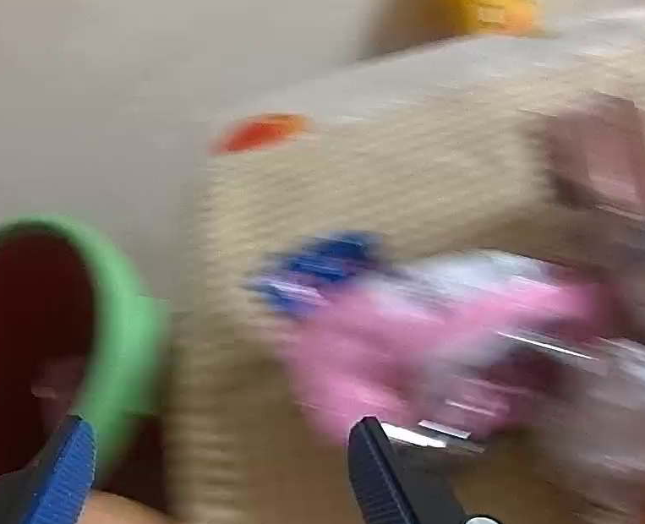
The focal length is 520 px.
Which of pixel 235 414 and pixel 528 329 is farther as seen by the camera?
pixel 235 414

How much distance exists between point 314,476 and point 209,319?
0.355ft

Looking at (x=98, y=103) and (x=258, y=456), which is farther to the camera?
(x=98, y=103)

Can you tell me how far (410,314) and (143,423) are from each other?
168 millimetres

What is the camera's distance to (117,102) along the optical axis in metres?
0.51

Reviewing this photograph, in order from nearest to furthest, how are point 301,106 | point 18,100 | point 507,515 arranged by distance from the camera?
point 507,515 < point 301,106 < point 18,100

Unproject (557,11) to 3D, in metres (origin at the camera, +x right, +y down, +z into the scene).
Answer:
(0.472, -0.478, 0.847)

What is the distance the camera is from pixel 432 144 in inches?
13.06

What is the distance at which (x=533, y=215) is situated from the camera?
0.28m

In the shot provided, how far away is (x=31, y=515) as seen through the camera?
0.07 m

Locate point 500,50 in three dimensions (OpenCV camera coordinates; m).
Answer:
(0.147, -0.166, 0.373)

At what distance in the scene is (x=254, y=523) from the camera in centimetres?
22.0

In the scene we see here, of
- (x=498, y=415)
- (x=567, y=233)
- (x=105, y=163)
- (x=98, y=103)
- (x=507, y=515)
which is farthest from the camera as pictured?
(x=105, y=163)

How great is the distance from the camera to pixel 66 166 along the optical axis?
51.4cm

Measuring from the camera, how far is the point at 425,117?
13.64 inches

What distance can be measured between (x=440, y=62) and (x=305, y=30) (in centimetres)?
26.8

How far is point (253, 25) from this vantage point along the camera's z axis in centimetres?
54.7

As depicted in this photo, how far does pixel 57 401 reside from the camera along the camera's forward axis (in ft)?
1.42

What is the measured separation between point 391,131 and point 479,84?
8.0 cm

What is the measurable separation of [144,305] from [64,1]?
32.7 cm

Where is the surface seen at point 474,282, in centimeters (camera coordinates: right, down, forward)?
(5.8, 0.7, 19.1)

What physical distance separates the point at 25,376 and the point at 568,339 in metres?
0.46

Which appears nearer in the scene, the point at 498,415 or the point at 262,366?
the point at 498,415
